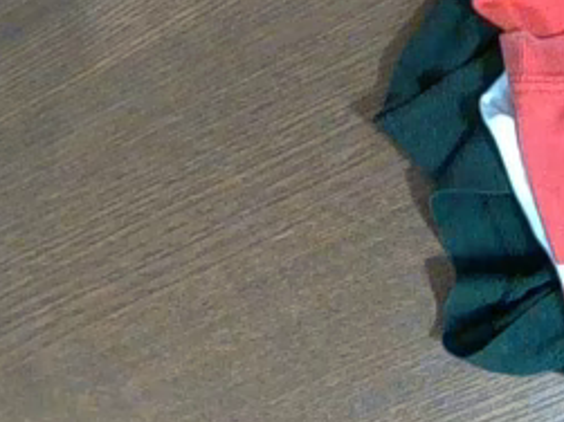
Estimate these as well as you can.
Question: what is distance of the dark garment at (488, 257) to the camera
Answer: 0.302 m

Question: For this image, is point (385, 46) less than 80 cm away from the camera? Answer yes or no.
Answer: yes

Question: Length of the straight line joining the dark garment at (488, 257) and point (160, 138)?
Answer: 0.151 m

